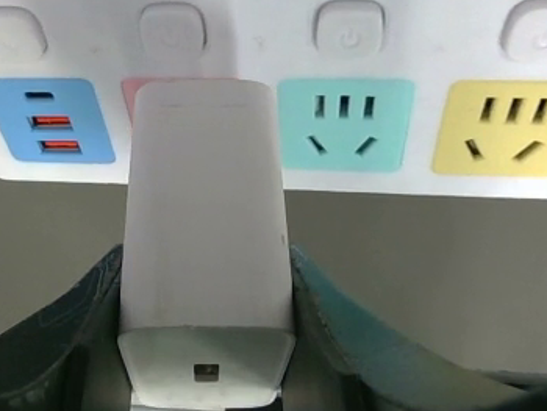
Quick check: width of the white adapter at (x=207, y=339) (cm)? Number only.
3.0
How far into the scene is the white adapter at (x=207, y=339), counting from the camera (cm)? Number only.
10.5
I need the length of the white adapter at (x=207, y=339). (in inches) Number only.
2.8
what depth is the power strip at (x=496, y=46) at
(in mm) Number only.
139
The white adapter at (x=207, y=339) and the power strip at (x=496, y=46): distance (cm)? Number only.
9.5
